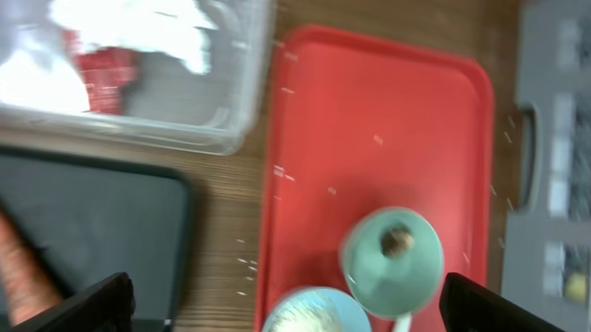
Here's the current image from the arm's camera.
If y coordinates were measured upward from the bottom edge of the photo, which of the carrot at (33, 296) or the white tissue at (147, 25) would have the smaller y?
the carrot
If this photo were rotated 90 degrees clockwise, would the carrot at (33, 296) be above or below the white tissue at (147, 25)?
above
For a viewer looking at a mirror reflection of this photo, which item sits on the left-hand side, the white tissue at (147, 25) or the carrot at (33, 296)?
the white tissue
